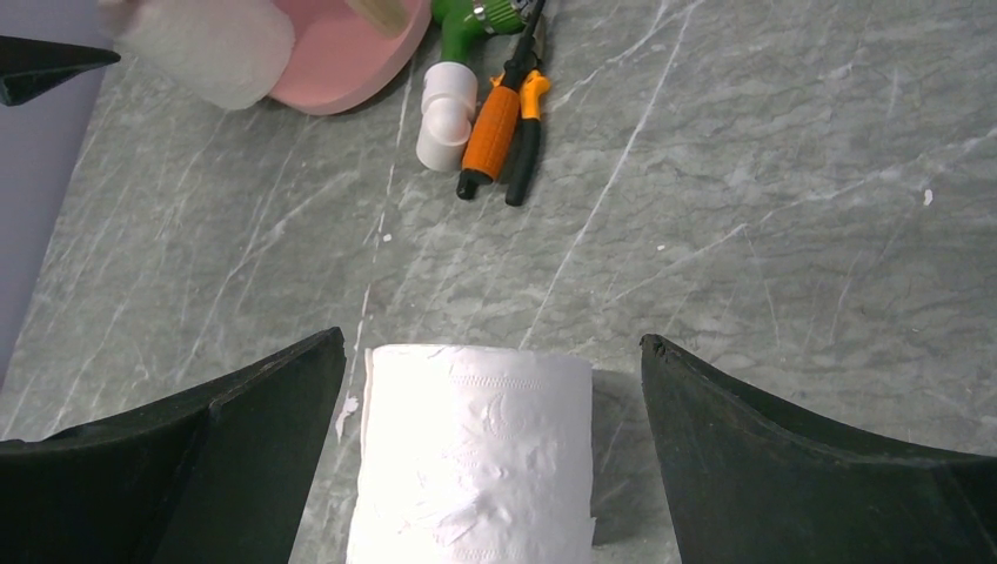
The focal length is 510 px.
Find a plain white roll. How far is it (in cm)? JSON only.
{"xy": [475, 422], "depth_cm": 20.8}
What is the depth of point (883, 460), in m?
0.059
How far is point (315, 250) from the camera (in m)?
0.418
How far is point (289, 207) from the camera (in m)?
0.443
